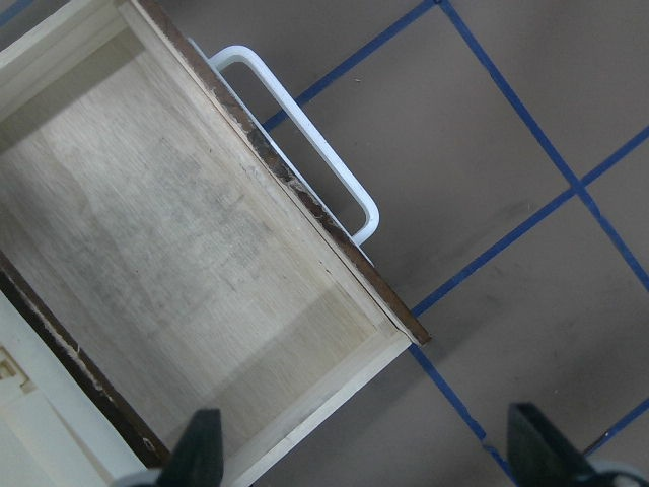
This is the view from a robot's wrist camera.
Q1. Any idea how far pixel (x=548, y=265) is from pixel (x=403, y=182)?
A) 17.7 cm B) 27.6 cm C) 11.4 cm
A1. A) 17.7 cm

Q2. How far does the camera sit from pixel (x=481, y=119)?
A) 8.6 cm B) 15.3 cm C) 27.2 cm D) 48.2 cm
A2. D) 48.2 cm

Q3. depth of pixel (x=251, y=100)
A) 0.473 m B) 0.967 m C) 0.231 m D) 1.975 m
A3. A) 0.473 m

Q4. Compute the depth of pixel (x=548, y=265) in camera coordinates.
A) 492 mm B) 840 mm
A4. A) 492 mm

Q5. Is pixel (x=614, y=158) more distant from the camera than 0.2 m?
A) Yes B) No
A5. A) Yes

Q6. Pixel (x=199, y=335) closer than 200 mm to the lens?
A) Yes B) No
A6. B) No

